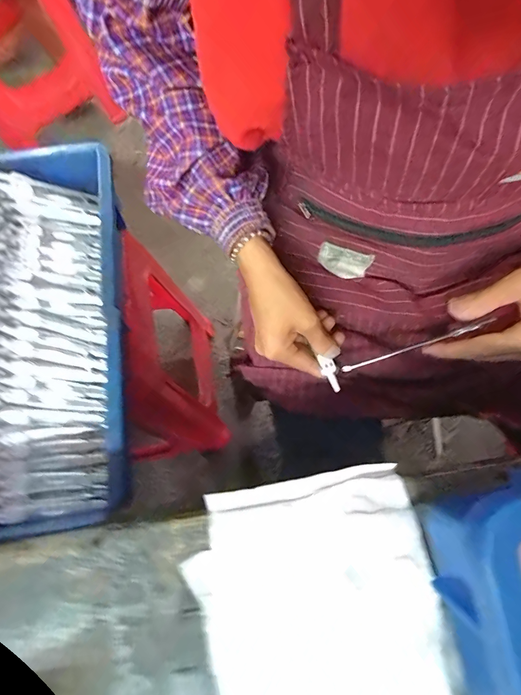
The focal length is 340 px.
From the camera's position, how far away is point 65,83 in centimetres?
95.8

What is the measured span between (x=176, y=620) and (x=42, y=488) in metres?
0.23

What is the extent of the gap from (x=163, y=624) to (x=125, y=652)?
0.03 m

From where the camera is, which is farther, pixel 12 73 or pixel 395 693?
pixel 12 73

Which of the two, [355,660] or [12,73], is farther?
[12,73]

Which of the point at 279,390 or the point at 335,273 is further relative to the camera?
the point at 279,390

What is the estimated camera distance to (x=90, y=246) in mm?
451

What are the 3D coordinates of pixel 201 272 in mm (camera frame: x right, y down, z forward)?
(-159, -201, 953)

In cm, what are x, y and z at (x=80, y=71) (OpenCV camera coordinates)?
(-47.1, -72.5, 97.7)

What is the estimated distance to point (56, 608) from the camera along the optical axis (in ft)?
0.67

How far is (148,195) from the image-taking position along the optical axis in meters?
0.33

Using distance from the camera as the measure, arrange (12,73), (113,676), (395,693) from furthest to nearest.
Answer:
1. (12,73)
2. (113,676)
3. (395,693)

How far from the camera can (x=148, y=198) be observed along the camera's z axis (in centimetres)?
32.7

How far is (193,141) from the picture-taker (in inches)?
11.23

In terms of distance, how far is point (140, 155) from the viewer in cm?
111.7

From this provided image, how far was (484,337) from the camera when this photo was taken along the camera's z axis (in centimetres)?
26.4

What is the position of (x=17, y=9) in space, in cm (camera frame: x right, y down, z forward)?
(-64.9, -90.4, 101.5)

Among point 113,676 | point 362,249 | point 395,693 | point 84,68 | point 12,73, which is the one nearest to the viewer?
point 395,693

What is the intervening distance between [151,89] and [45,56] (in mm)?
1257

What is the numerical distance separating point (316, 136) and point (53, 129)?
1.11 m

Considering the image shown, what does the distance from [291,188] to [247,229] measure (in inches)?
4.08

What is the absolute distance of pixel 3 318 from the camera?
0.41 metres

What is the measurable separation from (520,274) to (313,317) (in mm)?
160
